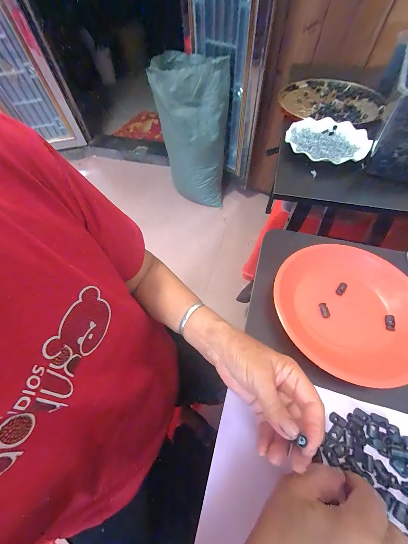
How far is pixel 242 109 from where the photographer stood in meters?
1.161

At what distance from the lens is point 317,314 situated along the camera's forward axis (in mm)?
297

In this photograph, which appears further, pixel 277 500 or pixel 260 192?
pixel 260 192

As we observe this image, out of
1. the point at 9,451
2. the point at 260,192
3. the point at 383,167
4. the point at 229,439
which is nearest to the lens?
the point at 9,451

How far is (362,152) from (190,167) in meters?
1.078

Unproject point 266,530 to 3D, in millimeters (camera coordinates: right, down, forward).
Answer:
(45, 189, 153)

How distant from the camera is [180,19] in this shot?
3.448 feet

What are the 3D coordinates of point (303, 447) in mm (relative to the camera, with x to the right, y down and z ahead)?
(83, 146, 174)

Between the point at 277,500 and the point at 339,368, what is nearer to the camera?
the point at 277,500

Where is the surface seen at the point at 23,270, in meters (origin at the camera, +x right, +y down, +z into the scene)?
(-0.133, -0.001, 0.155)

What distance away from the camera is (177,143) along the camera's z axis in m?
1.270

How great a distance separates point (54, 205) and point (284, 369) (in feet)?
0.905

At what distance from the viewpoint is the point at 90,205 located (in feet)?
0.736

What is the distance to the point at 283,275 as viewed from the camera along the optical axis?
309 millimetres

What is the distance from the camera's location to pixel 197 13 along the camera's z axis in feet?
3.213

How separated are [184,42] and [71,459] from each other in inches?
65.94

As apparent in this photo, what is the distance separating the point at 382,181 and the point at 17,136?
2.050ft

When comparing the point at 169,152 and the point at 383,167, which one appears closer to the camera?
the point at 383,167

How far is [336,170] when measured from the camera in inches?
18.43

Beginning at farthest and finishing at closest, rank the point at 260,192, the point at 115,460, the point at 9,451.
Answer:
the point at 260,192
the point at 115,460
the point at 9,451

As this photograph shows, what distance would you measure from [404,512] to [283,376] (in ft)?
0.512

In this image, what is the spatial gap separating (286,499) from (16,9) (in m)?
2.260

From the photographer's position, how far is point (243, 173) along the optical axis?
1454mm
